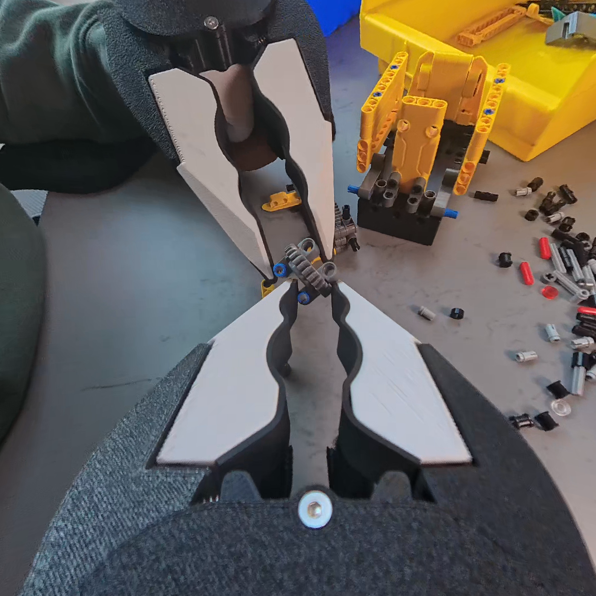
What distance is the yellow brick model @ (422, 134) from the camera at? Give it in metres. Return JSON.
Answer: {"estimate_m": 0.169}
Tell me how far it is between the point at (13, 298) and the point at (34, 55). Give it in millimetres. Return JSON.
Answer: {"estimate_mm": 189}
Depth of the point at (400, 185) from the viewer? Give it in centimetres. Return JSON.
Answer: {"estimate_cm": 20.1}
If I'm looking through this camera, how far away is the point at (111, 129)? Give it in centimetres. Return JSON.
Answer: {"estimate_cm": 28.5}
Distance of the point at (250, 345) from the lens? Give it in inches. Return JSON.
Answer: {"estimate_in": 3.7}
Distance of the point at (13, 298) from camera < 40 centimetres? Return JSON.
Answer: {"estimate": true}
